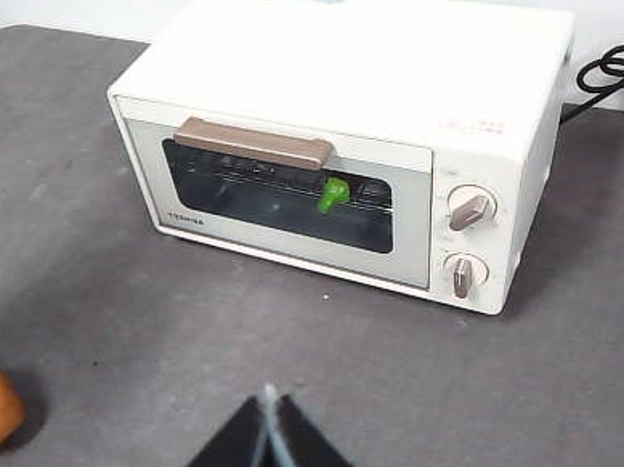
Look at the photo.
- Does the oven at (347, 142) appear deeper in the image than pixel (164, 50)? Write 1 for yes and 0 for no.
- 0
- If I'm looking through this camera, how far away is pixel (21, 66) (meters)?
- Somewhere near 1.064 meters.
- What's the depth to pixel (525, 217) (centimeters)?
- 64.0 centimeters from the camera.
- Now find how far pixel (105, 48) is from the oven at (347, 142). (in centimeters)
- Roughly 64.1 centimeters in a straight line.
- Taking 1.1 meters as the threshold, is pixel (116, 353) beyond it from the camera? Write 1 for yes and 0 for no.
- 0
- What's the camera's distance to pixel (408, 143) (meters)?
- I'd say 0.548 meters.
